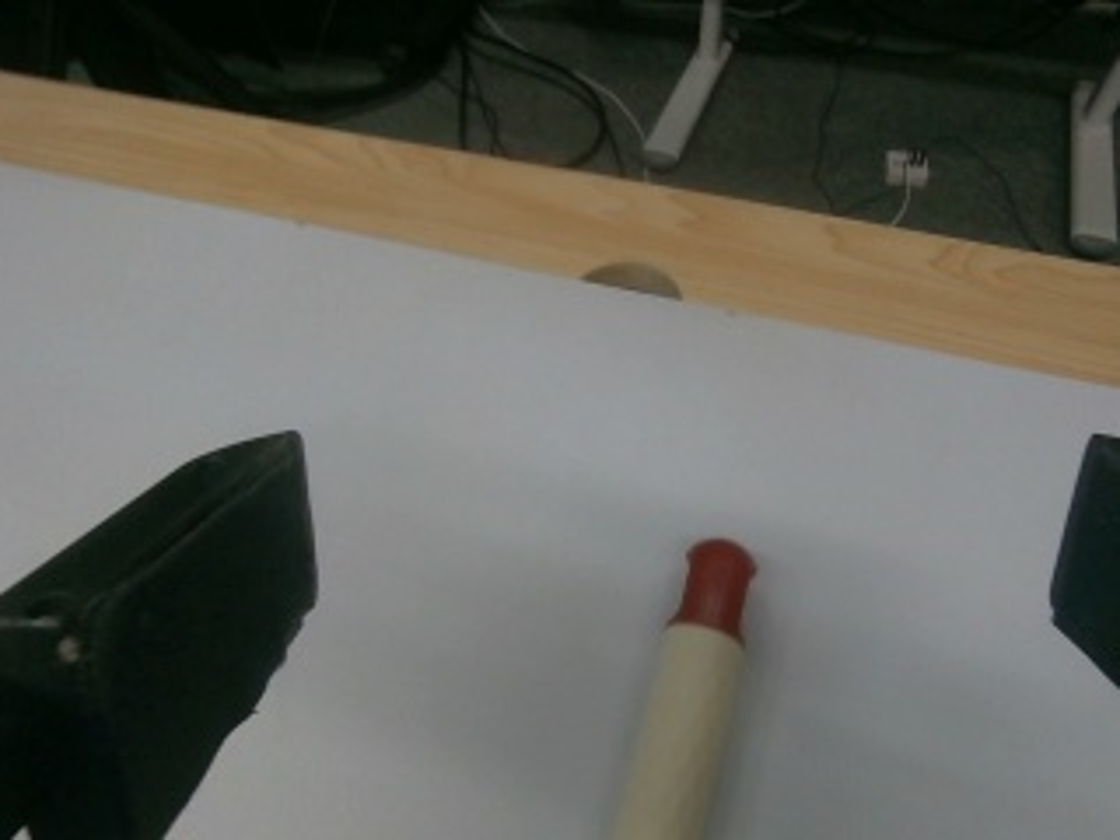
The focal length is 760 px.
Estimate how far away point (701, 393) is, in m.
0.287
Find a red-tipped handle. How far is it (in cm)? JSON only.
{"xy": [694, 691], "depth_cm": 20.4}
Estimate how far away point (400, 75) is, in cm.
159.1
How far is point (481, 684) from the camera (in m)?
0.223
